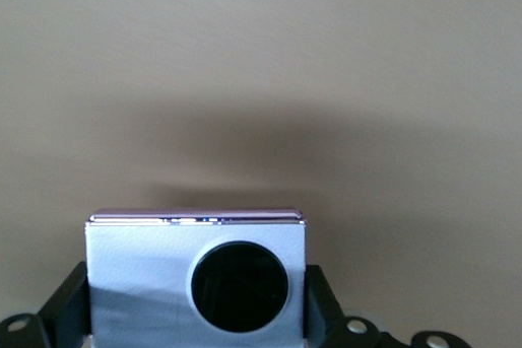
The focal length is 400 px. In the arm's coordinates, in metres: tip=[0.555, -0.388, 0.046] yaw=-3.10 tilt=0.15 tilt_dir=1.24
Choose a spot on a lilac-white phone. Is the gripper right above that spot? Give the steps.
Lilac-white phone: at (196, 276)
Going straight down, the gripper lands at: (199, 276)
Error right in the picture ~ 0.003 m
Error up in the picture ~ 0.021 m
Picture right, in the arm's axes = (cos(yaw), sin(yaw)) = (cos(-3.10), sin(-3.10)) = (-0.999, -0.042)
Picture up, in the arm's axes = (-sin(yaw), cos(yaw)) = (0.042, -0.999)
Move = error right * picture right + error up * picture up = 0.003 * (-0.999, -0.042) + 0.021 * (0.042, -0.999) = (-0.002, -0.021) m
Target = tip + move = (0.555, -0.388) + (-0.002, -0.021) = (0.553, -0.409) m
Length of the move = sqrt((-0.002)**2 + (-0.021)**2) = 0.021 m
Lined up (within 0.02 m)? 0.021 >= 0.02, so no
